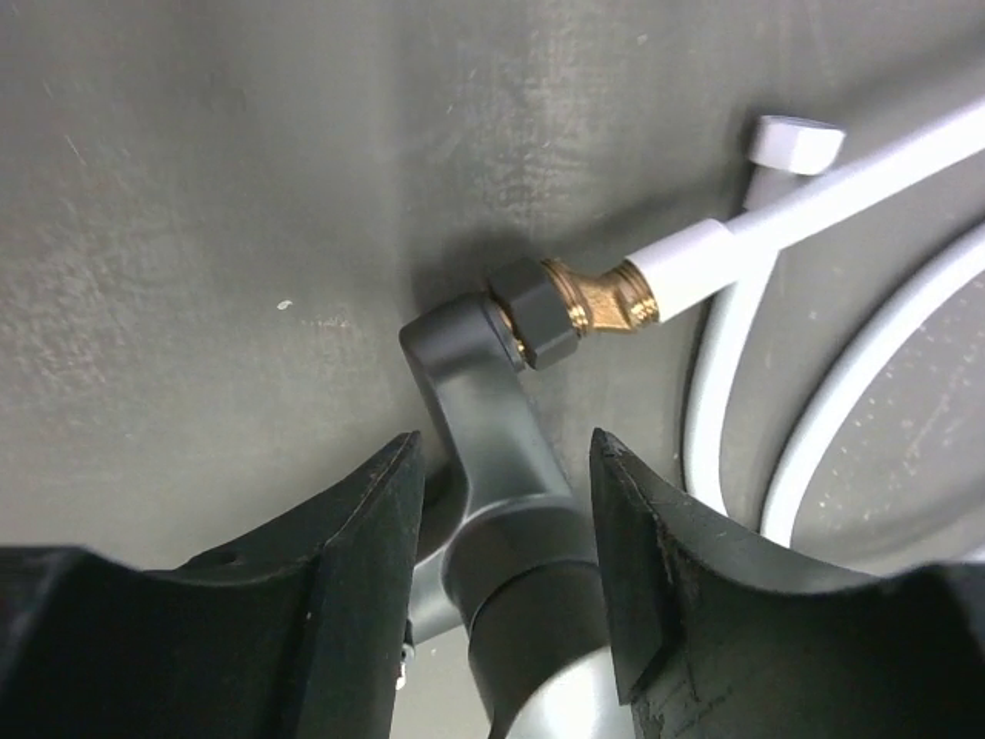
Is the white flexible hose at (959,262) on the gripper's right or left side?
right
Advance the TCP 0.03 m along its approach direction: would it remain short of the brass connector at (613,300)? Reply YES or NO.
YES
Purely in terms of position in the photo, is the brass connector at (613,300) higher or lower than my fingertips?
higher
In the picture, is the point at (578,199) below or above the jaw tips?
above
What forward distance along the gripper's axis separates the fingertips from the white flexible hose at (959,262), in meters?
0.099 m
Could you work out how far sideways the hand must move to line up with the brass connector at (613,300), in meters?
0.031 m right
